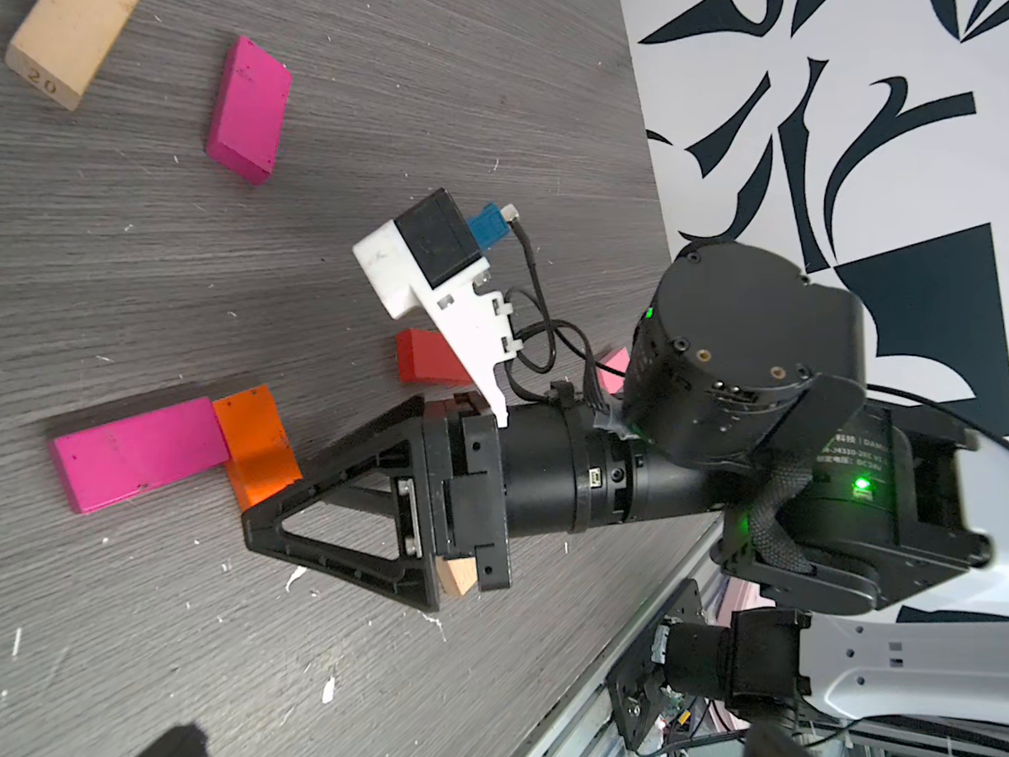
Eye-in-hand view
Side to side, the width of the magenta block at pixel x=119, y=460 is about 28 mm.
The magenta block at pixel x=119, y=460 and the tan block at pixel x=63, y=40 are 155 mm apart.
